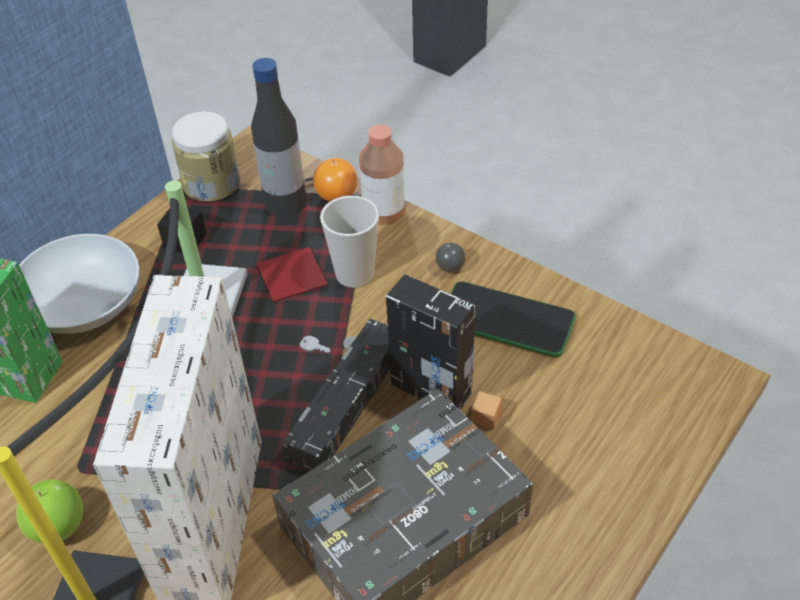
Relative to the camera, the bottle @ (x=276, y=144) sits at a depth of 130 centimetres.
The point at (x=572, y=382) lies at roughly 119 centimetres from the camera.
The segment joining the bottle @ (x=276, y=144) and the phone @ (x=517, y=319) has a length of 39 centimetres.
The point at (x=234, y=424) lies at a distance from the bowl @ (x=81, y=281) of about 43 centimetres.
The distance from the camera to the bowl @ (x=81, y=281) comes out to 132 centimetres.
